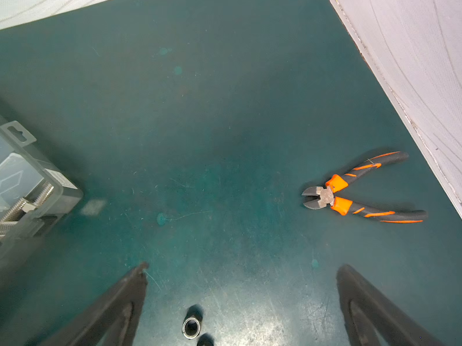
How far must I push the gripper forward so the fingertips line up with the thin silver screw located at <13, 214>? 14.2 centimeters
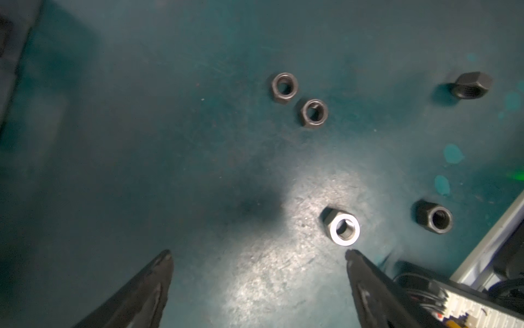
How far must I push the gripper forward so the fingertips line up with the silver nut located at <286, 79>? 10.0 centimeters
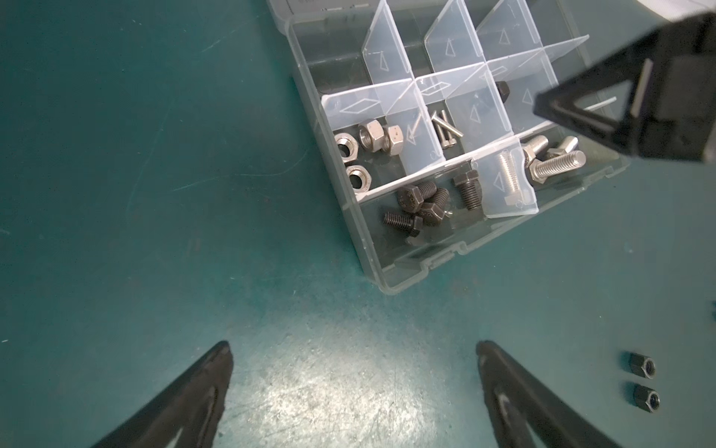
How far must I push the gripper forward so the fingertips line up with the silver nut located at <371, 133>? 15.2 centimeters
